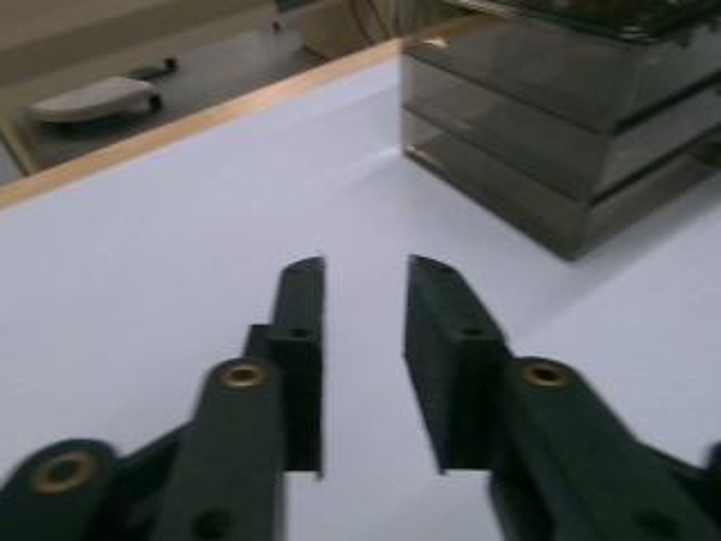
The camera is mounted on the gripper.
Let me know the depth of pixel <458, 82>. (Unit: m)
About 0.252 m.
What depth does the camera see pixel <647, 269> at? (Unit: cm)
About 24.3 cm.
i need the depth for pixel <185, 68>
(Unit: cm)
About 199.7 cm.
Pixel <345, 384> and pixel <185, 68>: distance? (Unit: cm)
About 213.3 cm.
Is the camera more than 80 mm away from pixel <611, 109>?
Yes.
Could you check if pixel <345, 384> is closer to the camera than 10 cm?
No.
